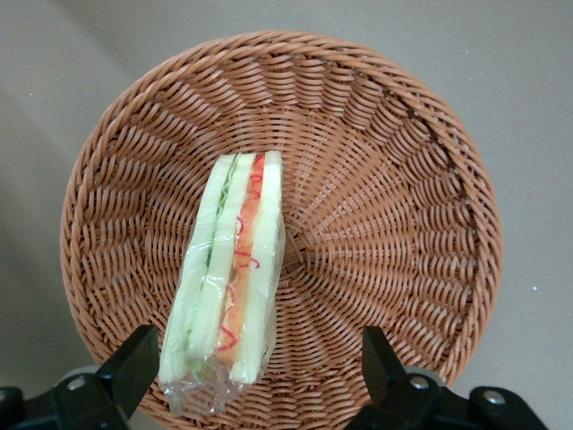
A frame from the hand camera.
Prompt: How much should the hand move up or down, in its own frame, to line up with the sandwich located at column 232, row 268 (centimetres)?
Response: 2.1 up

Prompt: What's the depth to the sandwich located at column 232, row 268 (centimetres)? Digits only.
Response: 19.0

Prompt: Figure out whether the sandwich located at column 232, row 268 lies left or right of the hand.
Response: left

